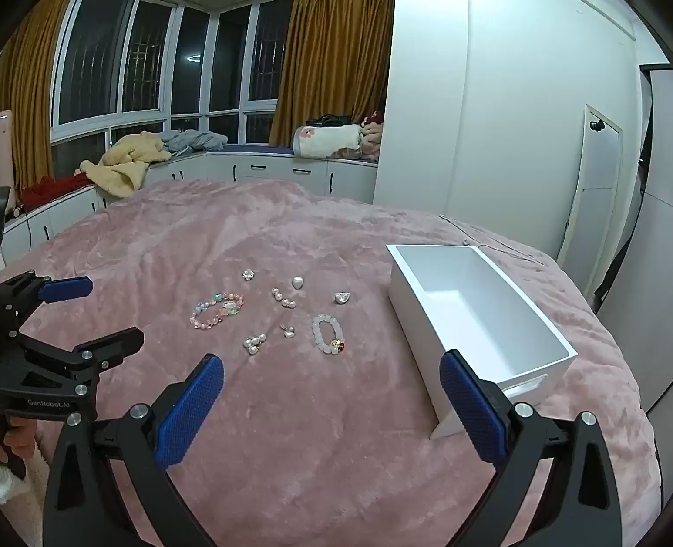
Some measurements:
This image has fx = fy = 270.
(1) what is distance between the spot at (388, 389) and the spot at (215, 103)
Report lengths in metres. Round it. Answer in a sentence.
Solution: A string stretched from the spot at (388, 389) to the spot at (215, 103) would measure 3.10 metres.
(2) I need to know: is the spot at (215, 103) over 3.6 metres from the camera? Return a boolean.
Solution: False
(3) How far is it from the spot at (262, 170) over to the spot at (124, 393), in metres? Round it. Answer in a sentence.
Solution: The distance of the spot at (262, 170) from the spot at (124, 393) is about 1.86 metres.
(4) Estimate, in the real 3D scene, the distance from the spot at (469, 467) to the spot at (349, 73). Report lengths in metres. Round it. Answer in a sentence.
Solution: The actual distance between the spot at (469, 467) and the spot at (349, 73) is close to 2.41 metres.
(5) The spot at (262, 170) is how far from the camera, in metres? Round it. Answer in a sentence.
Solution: Seen from the camera, the spot at (262, 170) lies at a depth of 1.82 metres.
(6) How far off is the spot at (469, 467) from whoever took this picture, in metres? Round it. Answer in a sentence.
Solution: As far as I can tell, the spot at (469, 467) is 0.20 metres from the camera.
